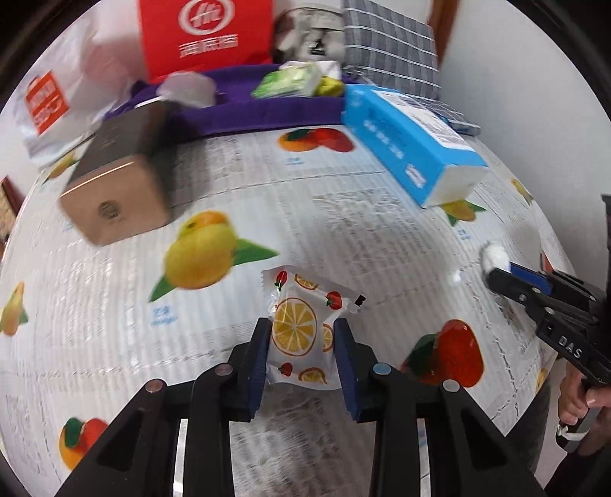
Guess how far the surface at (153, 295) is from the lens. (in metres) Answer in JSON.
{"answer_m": 0.127}
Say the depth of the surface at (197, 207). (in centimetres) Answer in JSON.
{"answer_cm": 16.6}
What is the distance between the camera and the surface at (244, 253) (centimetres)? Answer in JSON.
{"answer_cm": 14.9}
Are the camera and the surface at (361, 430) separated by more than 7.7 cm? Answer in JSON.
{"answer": true}
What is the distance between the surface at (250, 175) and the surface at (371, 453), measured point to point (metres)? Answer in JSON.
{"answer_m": 0.218}
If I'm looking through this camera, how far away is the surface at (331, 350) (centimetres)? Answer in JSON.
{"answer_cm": 11.4}
